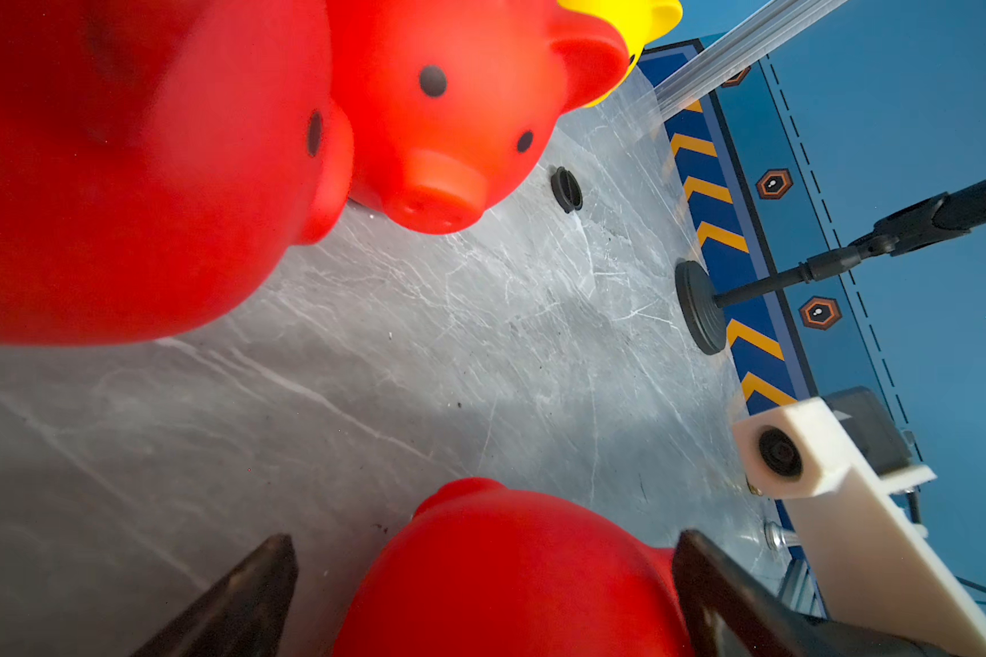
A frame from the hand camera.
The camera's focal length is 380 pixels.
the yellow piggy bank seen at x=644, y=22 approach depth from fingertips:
26.2 centimetres
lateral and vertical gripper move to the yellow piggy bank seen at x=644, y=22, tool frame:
right: 10.8 centimetres, then up: 14.9 centimetres
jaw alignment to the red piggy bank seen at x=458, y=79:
left: 0.8 centimetres, then up: 10.0 centimetres
